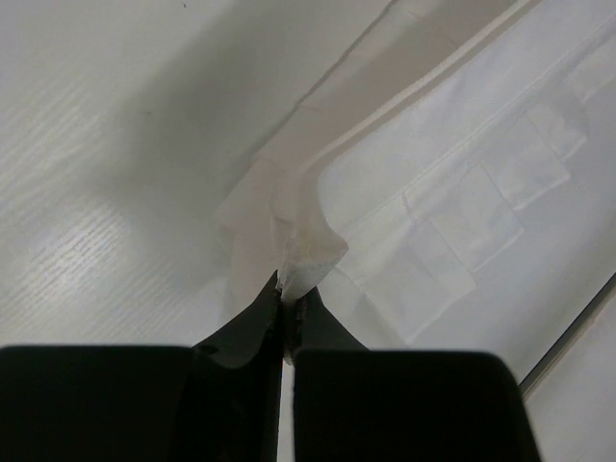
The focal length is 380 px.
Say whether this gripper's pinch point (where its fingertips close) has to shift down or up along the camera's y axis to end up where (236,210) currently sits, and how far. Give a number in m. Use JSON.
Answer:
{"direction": "up", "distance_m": 0.032}

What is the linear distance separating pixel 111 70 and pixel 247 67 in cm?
7.7

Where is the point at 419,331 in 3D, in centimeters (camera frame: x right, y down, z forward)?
(9.4, 8.2, 32.0)

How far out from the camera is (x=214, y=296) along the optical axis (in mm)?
255

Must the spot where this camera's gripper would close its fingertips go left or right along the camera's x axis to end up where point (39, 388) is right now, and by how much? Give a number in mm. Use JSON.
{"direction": "left", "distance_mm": 17}

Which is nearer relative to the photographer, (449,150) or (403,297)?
(449,150)

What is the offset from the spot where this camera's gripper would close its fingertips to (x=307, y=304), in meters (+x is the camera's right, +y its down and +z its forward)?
(0.006, 0.003, -0.042)

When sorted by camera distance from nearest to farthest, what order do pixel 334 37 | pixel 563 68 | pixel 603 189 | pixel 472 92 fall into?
pixel 334 37
pixel 472 92
pixel 563 68
pixel 603 189

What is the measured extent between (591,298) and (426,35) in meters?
0.329

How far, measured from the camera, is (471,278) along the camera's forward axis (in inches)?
12.83

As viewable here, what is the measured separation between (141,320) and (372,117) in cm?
20.4

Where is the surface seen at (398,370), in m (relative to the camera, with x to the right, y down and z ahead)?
(0.008, 0.012, 0.033)

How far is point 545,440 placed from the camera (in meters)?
0.409

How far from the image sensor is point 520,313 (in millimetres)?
362

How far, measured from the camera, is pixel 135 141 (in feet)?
0.719

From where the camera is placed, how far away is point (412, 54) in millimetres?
261

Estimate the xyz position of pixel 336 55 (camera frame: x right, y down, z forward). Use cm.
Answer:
(1.9, -11.8, 24.8)

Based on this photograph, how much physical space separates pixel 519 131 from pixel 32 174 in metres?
0.343

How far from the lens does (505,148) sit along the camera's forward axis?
30.5cm

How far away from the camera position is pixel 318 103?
9.84 inches

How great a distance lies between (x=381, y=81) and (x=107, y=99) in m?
0.172

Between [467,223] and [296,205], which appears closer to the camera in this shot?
[296,205]

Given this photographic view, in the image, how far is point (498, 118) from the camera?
29.3 centimetres

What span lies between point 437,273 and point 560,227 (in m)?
0.144

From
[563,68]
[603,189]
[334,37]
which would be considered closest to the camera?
[334,37]

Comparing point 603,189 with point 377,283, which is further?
point 603,189

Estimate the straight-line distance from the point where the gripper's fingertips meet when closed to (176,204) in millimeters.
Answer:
119
